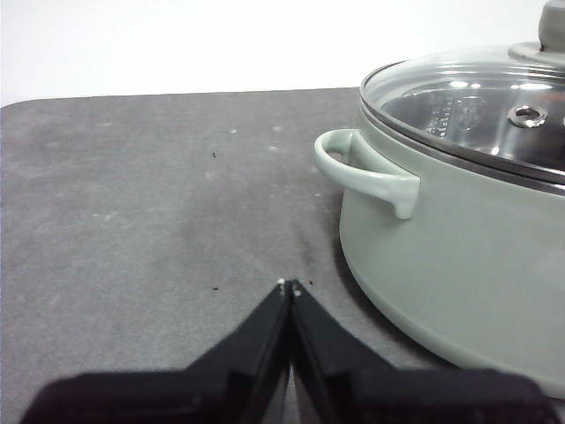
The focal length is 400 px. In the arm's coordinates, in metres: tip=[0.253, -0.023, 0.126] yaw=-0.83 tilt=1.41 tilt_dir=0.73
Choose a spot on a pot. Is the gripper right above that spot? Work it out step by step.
Pot: at (458, 239)
Where the gripper would land: below the image
Error right in the image ≈ 0.079 m
Error up in the image ≈ 0.054 m
Image right, in the arm's axes = (cos(yaw), sin(yaw)) = (cos(-0.83), sin(-0.83)) = (0.675, -0.738)
Image up, in the arm's axes = (-sin(yaw), cos(yaw)) = (0.738, 0.675)
Move = error right * image right + error up * image up = 0.079 * (0.675, -0.738) + 0.054 * (0.738, 0.675) = (0.093, -0.022) m
Goal = tip + move = (0.253, -0.023) + (0.093, -0.022) = (0.346, -0.045) m
Distance to move = sqrt(0.093^2 + (-0.022)^2) = 0.096 m
Lined up (within 0.02 m)? 0.096 >= 0.02, so no
